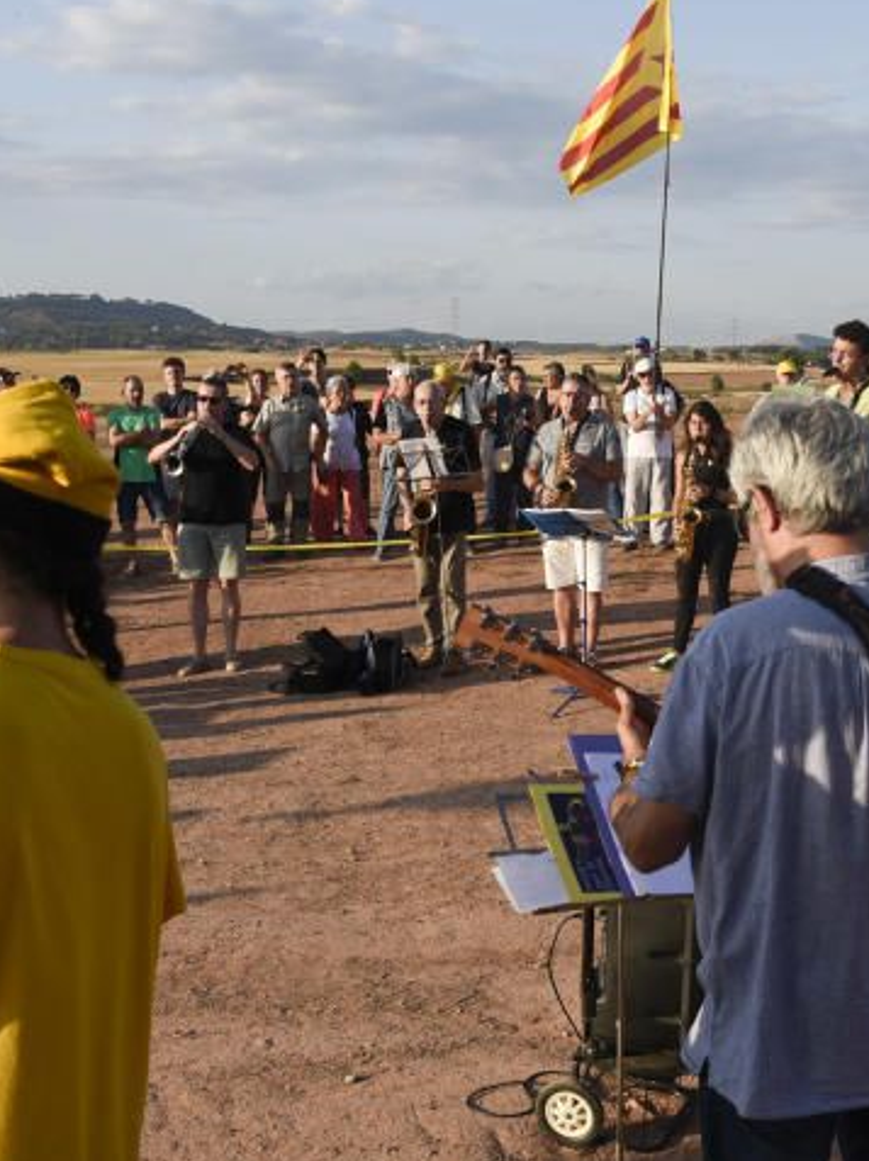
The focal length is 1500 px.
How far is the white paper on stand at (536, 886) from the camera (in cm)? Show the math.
Opposite edges: (489, 858), (572, 906)
Real span ≈ 23.4 cm
Span in the image = sqrt((572 - 489)^2 + (906 - 858)^2) = 96 px
Distance from the camera = focal length * real span / span in the image = 1500 * 23.4 / 96 = 365.6 cm
